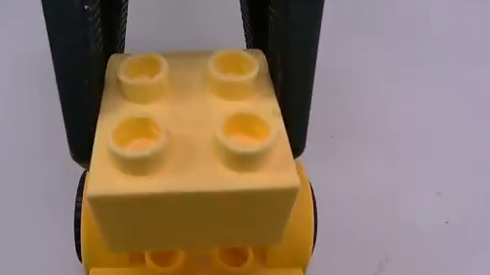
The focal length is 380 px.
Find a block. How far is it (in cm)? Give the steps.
Position in the image: (192, 170)
Edges: (92, 154), (289, 147)
Size in the image = sqrt((289 - 92)^2 + (154 - 147)^2) = 197 px
True size: about 3.2 cm
Depth = focal length * true size / size in the image = 380 * 3.2 / 197 = 6.2 cm
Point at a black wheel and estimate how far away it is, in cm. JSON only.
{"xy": [77, 233], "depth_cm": 9.5}
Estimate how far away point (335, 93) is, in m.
0.17
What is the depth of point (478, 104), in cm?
16.9
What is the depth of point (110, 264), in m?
0.09
